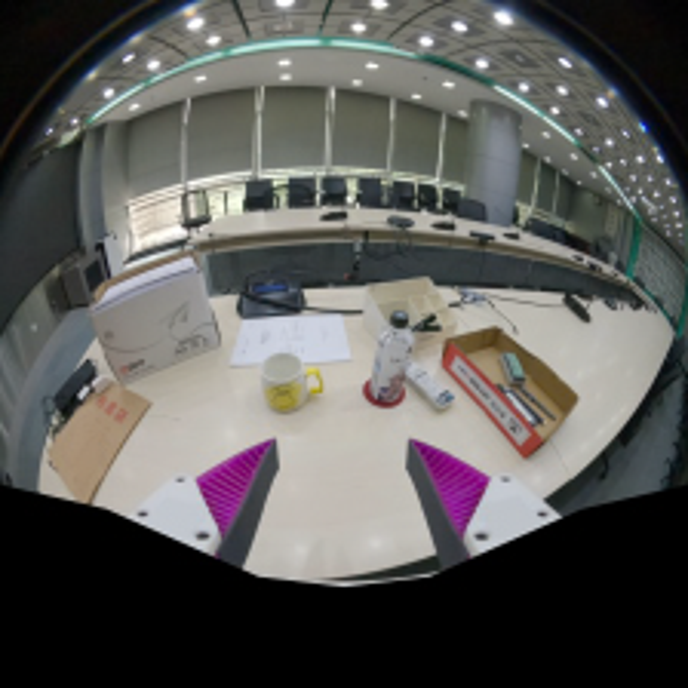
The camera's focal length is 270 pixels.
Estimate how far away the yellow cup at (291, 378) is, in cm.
52.1
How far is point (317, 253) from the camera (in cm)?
217.5
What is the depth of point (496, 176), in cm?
327.6
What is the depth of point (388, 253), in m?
2.127
